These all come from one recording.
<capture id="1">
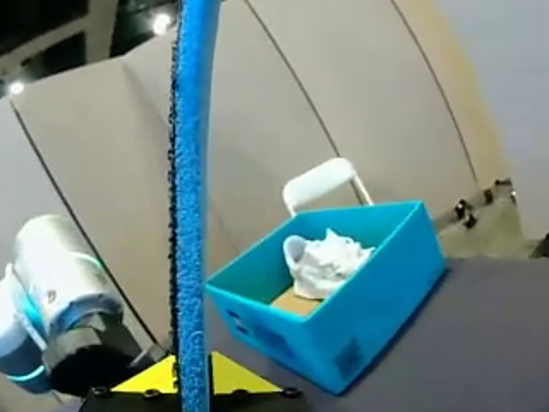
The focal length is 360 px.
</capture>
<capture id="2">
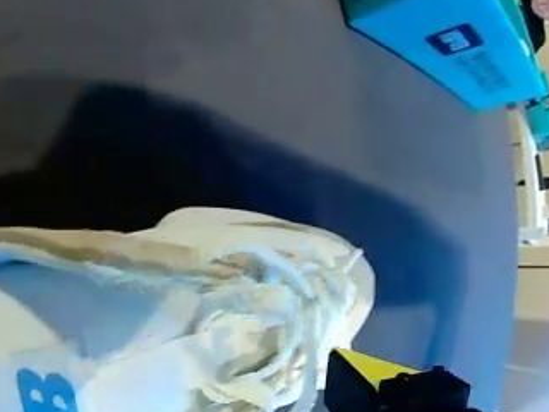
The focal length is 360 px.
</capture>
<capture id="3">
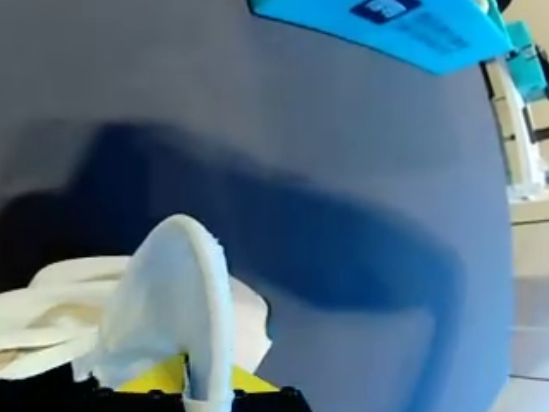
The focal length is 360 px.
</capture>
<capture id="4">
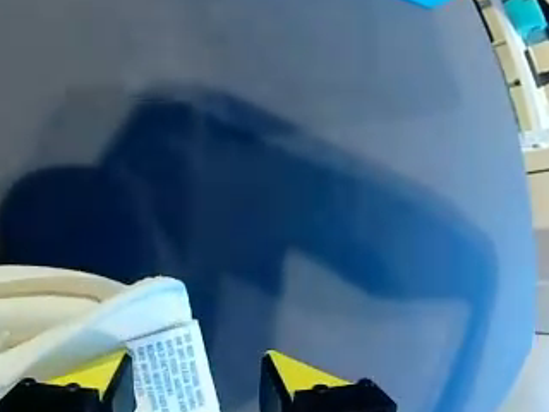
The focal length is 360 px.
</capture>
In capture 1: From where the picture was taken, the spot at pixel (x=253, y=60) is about 1985 millimetres away.
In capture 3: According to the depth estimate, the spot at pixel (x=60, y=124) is 174 millimetres from the camera.
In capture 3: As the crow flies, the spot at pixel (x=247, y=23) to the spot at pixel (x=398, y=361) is 360 millimetres.
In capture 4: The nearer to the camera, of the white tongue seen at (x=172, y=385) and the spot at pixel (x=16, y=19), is the white tongue seen at (x=172, y=385).
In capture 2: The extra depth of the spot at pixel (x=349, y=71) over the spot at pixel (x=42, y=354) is 235 millimetres.
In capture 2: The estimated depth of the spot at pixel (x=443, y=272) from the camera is 401 millimetres.
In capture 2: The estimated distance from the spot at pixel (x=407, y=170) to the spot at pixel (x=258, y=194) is 194 millimetres.
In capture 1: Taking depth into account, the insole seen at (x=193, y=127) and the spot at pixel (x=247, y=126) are 2006 millimetres apart.
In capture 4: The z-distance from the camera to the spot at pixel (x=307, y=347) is 223 millimetres.
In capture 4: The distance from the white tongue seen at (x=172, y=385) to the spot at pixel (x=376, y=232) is 202 millimetres.
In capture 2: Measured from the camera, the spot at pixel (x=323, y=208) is 262 millimetres away.
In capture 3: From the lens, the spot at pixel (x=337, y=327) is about 292 millimetres away.
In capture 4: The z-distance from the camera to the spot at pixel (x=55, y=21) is 146 millimetres.
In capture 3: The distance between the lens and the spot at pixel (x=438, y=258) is 422 millimetres.
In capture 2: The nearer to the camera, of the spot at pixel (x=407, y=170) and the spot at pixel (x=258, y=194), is the spot at pixel (x=258, y=194).
